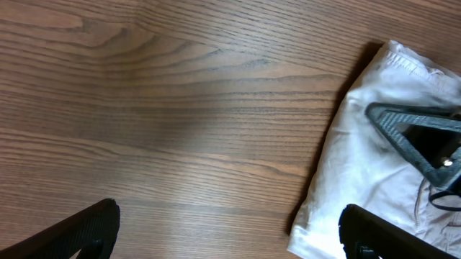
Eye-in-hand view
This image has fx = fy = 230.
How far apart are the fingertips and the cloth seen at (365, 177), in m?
0.251
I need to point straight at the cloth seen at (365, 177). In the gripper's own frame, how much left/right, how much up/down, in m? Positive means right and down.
[0.164, 0.105]
